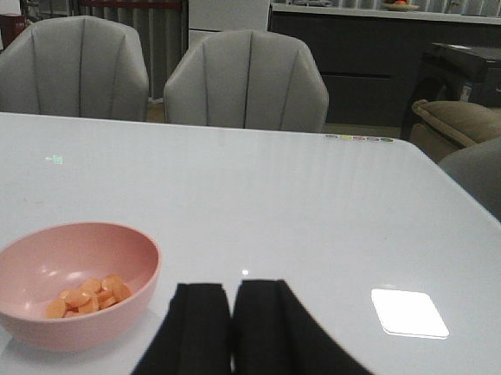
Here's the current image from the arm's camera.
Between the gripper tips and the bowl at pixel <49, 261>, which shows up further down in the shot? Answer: The gripper tips are further down in the shot.
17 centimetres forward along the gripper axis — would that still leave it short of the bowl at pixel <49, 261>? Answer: yes
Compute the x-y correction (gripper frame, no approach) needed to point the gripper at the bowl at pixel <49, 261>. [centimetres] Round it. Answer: You'd move 15 centimetres to the left and 11 centimetres down.
